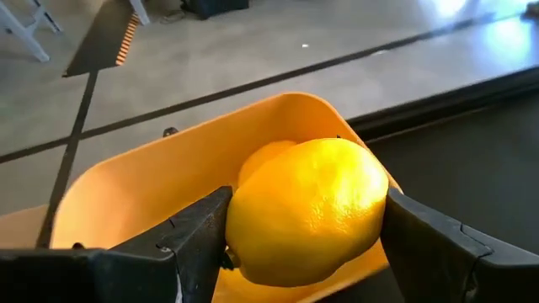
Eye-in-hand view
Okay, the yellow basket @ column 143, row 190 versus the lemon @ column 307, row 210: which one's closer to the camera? The lemon
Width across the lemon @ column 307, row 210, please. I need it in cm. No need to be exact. 4 cm
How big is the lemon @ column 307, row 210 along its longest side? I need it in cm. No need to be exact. 6 cm
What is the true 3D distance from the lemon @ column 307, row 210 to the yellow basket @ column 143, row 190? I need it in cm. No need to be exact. 19 cm
